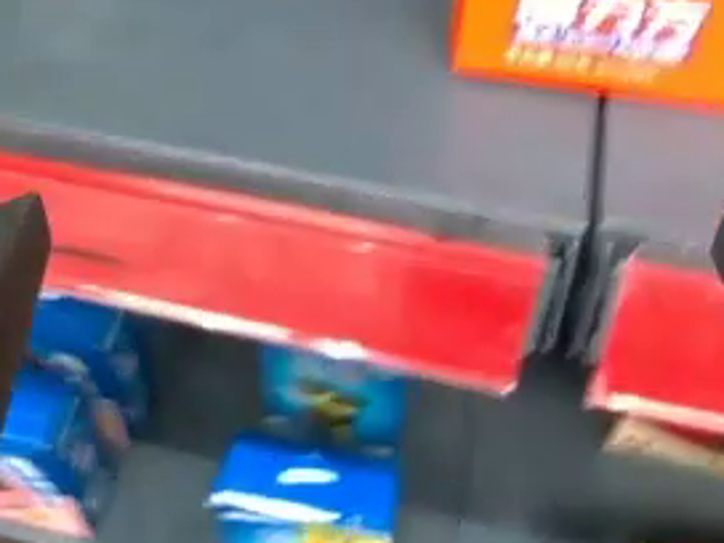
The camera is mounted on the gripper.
Query: Let me know the depth of the surface at [195, 33]. (Unit: mm) Answer in a sentence.
Result: The z-distance from the camera to the surface at [195, 33] is 274 millimetres.
Query: Looking at this photo, is the surface at [318, 499] or the surface at [46, 6] farther from where the picture was taken? Answer in a sentence.
Result: Of the surface at [318, 499] and the surface at [46, 6], the one with the larger depth is the surface at [318, 499].
Query: In terms of distance from the camera, by what margin does the surface at [107, 480] exceed the surface at [27, 113], in mm? Answer in a sentence.
Result: Behind the surface at [27, 113], at a greater camera distance, sits the surface at [107, 480], by 358 millimetres.
Query: I want to know how far the surface at [115, 256] is from the camera. (Unit: mm) Answer in a sentence.
Result: As far as I can tell, the surface at [115, 256] is 249 millimetres from the camera.
Query: What is the depth value of the surface at [554, 206], in mm? Answer in a sentence.
Result: Along the camera's viewing axis, the surface at [554, 206] is 232 millimetres out.
